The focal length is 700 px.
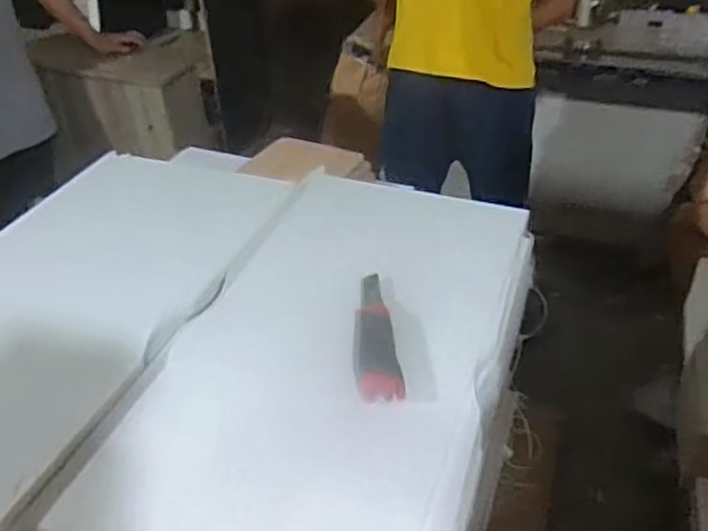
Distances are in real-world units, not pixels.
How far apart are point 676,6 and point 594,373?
3.408 feet

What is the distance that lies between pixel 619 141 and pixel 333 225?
139.8 cm

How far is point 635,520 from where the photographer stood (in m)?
1.891

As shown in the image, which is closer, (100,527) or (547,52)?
(100,527)

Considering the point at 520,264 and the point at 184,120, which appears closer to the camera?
the point at 520,264

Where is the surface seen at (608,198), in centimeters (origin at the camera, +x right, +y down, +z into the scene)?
(75.8, -20.1, 208.0)

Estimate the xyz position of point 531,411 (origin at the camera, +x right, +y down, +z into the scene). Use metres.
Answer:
(0.547, 0.450, 2.142)

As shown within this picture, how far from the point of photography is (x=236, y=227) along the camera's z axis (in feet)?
3.970

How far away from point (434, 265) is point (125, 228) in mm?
489

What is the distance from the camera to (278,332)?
717 mm

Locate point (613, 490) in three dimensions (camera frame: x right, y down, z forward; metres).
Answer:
(0.723, 0.627, 1.940)

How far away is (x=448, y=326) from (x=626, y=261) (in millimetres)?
1612

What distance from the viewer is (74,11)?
2.320 m

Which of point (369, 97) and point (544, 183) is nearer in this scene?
point (544, 183)

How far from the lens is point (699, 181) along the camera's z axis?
1.945m

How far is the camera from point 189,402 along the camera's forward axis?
65.6 centimetres

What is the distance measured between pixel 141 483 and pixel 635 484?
1.676 metres

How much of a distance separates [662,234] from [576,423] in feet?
2.022

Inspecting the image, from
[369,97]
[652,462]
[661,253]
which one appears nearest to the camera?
[652,462]

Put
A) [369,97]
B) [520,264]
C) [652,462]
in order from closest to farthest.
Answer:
[520,264]
[652,462]
[369,97]

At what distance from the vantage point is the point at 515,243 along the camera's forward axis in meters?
0.817

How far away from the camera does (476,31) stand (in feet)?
5.004

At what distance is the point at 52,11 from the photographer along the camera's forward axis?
2236mm
